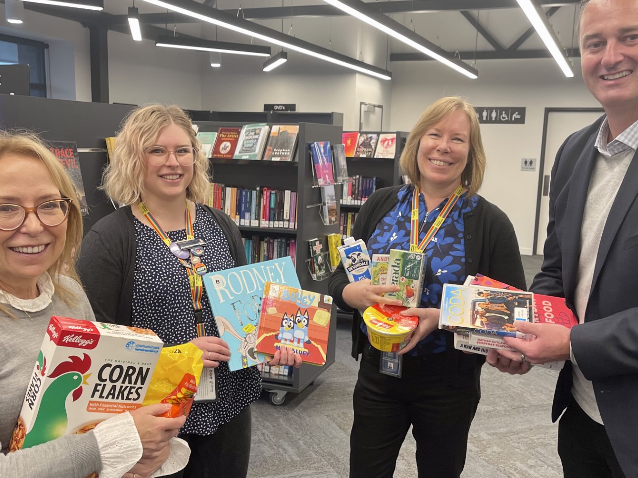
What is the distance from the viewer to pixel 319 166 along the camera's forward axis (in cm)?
473

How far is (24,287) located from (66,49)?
1030 cm

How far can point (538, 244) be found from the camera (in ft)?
41.1

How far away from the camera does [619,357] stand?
1.37 meters

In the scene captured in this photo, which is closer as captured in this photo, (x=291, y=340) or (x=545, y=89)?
(x=291, y=340)

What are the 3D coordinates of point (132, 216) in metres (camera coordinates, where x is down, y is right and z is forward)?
(-0.07, -0.58, 1.95)

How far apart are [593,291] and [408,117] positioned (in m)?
12.2

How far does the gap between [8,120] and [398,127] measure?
1154 centimetres

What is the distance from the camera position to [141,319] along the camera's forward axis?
1.89 metres

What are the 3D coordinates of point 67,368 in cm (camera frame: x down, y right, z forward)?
(25, -48, 118)

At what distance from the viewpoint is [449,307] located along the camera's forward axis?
5.58ft

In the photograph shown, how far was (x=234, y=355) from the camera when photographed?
191 cm

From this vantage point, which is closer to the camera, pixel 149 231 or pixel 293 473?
pixel 149 231

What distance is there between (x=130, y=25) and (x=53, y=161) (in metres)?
6.63

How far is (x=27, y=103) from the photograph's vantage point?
2.71 metres

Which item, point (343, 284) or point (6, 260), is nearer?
point (6, 260)

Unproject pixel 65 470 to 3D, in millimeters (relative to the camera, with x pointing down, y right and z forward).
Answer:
(449, -490, 1193)

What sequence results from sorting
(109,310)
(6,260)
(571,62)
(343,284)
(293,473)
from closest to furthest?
(6,260) < (109,310) < (343,284) < (293,473) < (571,62)

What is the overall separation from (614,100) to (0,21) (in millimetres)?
9697

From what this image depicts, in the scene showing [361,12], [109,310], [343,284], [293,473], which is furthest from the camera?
[361,12]

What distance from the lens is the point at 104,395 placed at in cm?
126

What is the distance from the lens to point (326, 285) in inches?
201

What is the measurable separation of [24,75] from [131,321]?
1756 millimetres
